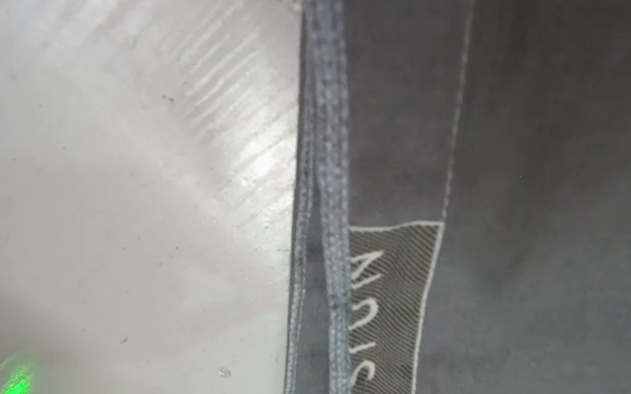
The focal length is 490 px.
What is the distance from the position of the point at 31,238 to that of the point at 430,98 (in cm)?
10.4

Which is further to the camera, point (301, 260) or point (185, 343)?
point (185, 343)

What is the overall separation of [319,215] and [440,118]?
0.037 metres

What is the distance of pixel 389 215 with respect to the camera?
0.116 metres

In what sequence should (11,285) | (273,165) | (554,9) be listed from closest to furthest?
(554,9)
(273,165)
(11,285)

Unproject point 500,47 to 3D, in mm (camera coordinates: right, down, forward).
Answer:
(35, -26, 93)

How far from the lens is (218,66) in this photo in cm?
10.2

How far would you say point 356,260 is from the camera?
123mm

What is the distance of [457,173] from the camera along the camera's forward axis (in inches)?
4.32

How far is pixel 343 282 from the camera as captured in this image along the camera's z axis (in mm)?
127

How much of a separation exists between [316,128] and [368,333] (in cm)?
6.1

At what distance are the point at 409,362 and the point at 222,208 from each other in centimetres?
7.2

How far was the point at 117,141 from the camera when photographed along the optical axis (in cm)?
11.1

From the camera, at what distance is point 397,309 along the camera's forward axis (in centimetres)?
13.4

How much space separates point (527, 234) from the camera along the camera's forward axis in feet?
0.385

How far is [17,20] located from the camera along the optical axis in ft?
0.312

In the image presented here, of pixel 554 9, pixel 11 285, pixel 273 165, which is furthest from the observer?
pixel 11 285

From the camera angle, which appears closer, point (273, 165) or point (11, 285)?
point (273, 165)

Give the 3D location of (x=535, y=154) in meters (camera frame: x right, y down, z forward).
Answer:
(0.047, -0.008, 0.106)

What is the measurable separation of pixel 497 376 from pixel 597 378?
0.097ft

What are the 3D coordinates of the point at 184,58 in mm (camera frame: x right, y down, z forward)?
(-26, -26, 100)

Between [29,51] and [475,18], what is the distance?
0.086 metres
